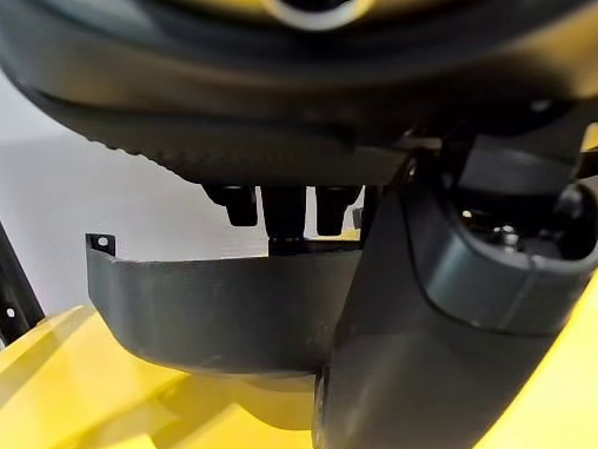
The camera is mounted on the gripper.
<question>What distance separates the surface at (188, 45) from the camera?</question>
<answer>Its depth is about 5.1 cm.</answer>
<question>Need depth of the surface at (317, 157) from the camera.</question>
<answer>7.1 cm.</answer>
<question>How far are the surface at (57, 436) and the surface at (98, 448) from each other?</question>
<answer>Somewhere around 2.6 cm.</answer>
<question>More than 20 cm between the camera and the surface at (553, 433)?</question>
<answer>no</answer>
